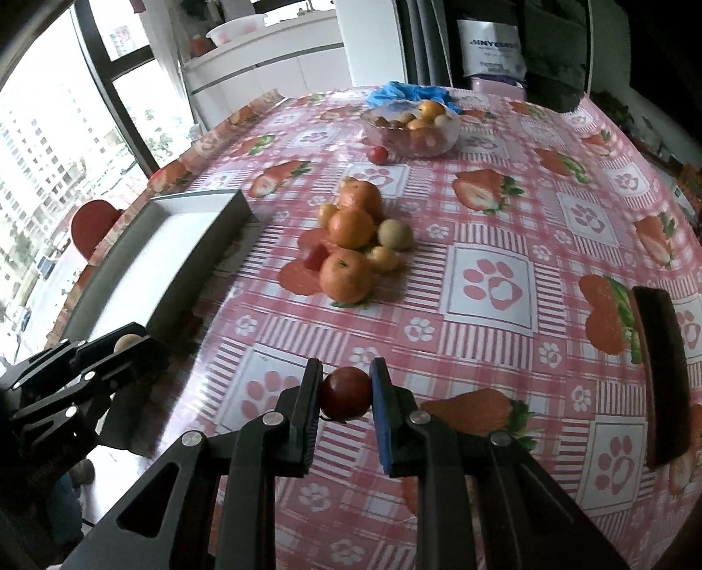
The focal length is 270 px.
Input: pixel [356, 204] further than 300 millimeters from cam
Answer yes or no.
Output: no
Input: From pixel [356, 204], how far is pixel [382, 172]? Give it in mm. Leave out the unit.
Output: 98
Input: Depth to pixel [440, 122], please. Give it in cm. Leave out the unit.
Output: 26.1
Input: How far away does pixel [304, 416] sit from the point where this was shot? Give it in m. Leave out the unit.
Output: 0.081
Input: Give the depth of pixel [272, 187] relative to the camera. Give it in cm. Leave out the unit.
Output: 30.9
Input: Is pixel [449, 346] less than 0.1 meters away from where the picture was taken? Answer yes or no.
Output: no
